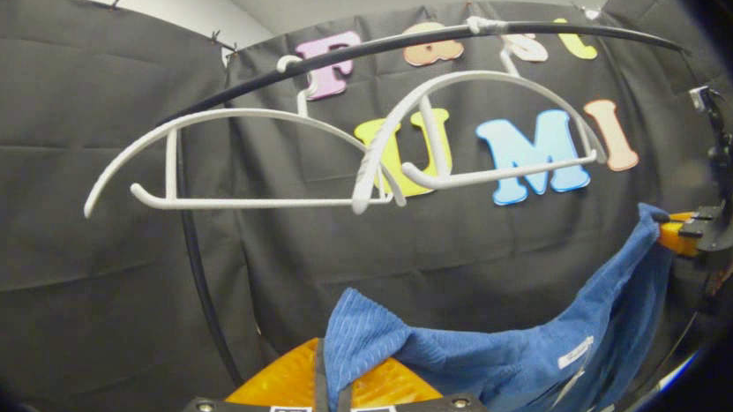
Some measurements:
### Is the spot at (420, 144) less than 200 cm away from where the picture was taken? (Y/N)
Y

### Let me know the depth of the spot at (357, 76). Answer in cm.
99.1 cm

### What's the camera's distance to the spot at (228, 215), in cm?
96.6 cm

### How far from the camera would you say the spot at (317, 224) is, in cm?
83.6 cm

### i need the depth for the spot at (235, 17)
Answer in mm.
1622 mm

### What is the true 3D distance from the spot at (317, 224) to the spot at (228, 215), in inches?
15.5 in

